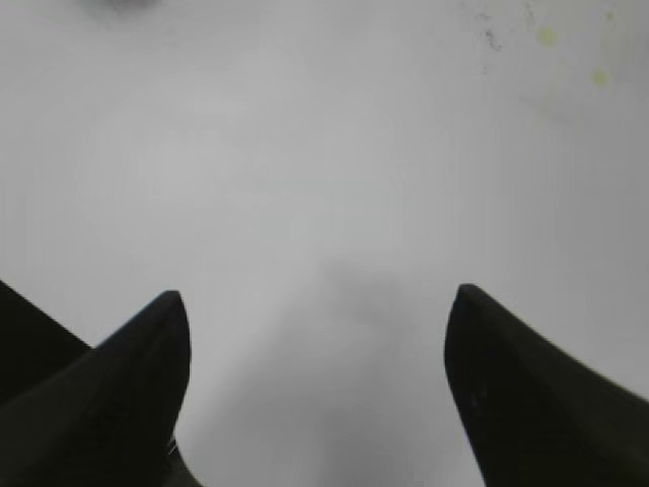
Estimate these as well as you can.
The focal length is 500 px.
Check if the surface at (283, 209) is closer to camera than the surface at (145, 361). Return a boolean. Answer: False
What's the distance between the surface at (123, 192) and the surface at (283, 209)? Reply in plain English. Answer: Somewhere around 0.083 metres.
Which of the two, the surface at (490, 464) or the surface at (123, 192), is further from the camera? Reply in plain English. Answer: The surface at (123, 192) is the farther one.
